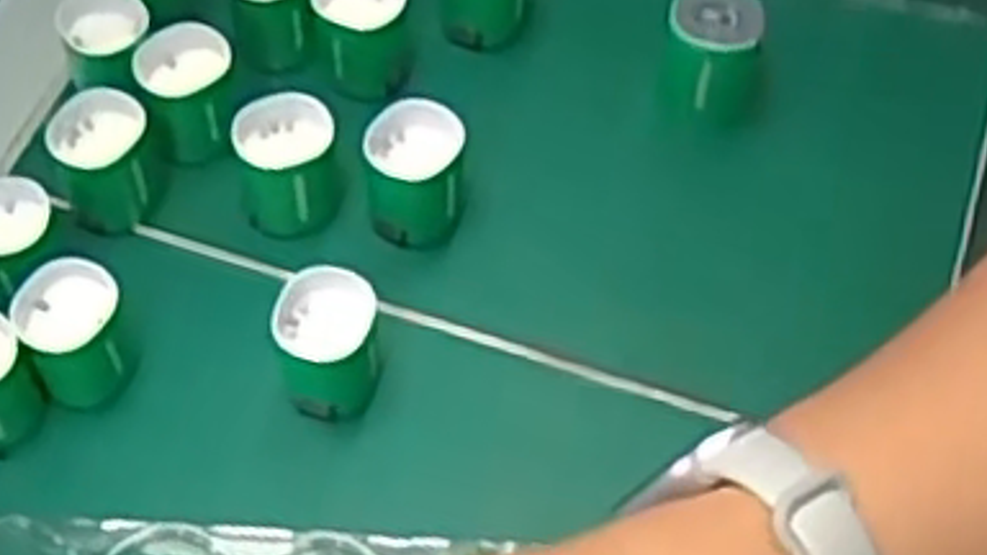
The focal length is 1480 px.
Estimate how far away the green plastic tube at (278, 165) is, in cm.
46.6
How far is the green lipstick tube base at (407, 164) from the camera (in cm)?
46.8
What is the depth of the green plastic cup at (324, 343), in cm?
43.5
